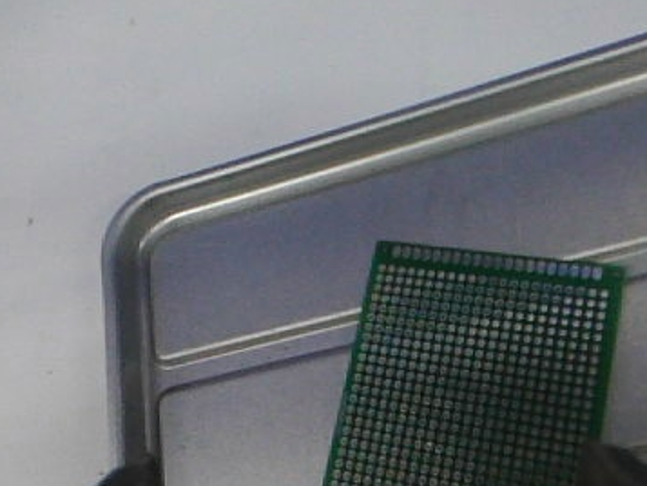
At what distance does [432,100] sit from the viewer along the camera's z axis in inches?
8.93

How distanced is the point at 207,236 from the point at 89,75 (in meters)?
0.075

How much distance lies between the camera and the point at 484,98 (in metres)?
0.223

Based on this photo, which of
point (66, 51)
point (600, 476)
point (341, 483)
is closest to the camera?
point (600, 476)

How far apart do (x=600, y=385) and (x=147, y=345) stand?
116 millimetres

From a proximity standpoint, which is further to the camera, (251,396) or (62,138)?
(62,138)

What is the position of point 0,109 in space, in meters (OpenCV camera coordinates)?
(-0.102, -0.042, 0.290)

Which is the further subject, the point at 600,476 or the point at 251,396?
the point at 251,396

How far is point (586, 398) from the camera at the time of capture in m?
0.193

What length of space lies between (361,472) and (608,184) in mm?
89

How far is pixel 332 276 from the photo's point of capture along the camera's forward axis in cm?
22.7

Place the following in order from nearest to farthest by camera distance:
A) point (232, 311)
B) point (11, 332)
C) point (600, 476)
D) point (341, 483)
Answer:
point (600, 476) → point (341, 483) → point (232, 311) → point (11, 332)

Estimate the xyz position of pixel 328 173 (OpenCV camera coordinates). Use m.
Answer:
(0.001, -0.018, 0.237)

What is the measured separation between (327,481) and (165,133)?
115mm

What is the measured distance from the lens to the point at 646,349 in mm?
194

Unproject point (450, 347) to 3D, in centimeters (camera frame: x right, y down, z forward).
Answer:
(3.0, 2.5, 20.8)

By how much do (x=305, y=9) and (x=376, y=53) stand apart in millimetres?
28

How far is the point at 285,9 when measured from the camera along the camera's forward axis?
26.5 cm

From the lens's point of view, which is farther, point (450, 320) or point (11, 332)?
point (11, 332)

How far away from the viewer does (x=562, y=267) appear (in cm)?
20.6

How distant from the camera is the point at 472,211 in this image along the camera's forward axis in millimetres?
220

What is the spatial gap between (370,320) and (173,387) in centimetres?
5.5

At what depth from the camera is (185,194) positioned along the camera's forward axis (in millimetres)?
246
